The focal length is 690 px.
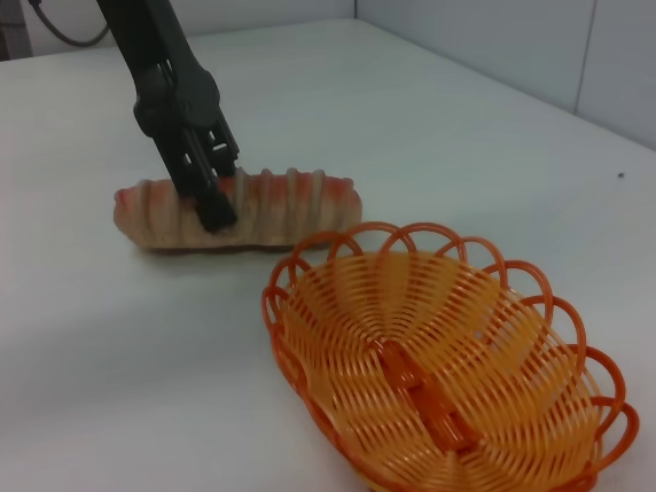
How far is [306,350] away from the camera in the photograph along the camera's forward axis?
299 millimetres

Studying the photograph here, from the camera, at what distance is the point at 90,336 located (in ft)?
1.162

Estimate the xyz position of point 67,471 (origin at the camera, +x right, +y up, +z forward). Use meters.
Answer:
(-0.104, -0.090, 0.279)

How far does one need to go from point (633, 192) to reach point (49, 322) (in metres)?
0.382

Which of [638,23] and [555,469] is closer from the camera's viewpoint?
[555,469]

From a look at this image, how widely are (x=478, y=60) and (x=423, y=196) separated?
0.995 ft

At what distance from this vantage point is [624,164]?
1.715 feet

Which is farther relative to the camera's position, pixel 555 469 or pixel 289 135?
pixel 289 135

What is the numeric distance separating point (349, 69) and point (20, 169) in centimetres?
35.6

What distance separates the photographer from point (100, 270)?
1.340 feet

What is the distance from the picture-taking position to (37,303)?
1.248 feet

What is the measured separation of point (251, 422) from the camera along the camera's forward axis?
0.300 metres

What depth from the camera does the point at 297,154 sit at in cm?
55.2

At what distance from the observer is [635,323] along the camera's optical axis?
0.353 m

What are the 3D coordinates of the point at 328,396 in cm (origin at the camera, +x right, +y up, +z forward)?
(0.0, -6.2, 28.6)

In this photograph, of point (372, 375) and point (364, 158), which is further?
point (364, 158)

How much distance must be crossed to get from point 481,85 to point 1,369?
1.703 feet
